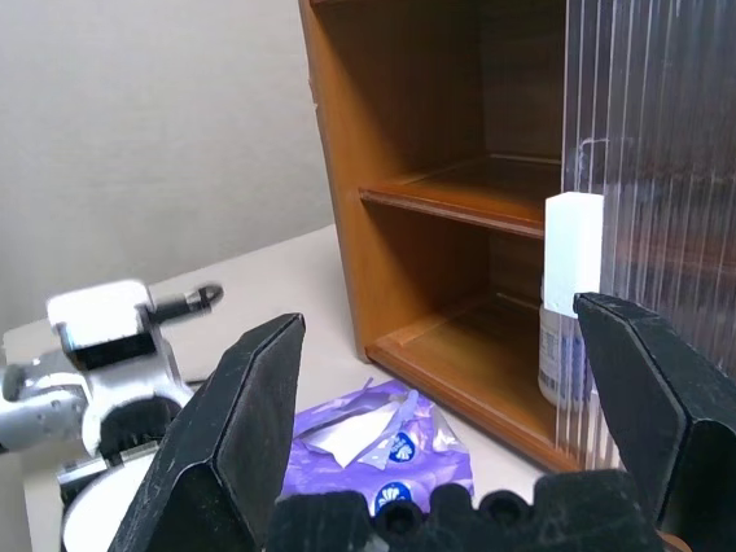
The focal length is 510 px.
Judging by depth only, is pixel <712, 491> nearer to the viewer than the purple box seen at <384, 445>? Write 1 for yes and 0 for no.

1

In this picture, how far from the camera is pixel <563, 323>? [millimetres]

Somewhere near 282 mm.

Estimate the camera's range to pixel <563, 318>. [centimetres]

Roughly 27.9 cm.

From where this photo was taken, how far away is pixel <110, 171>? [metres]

0.877 m from the camera.

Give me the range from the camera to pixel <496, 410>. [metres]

Depth: 0.349 m.

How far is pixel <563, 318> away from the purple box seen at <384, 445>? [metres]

Somewhere around 0.121 m.

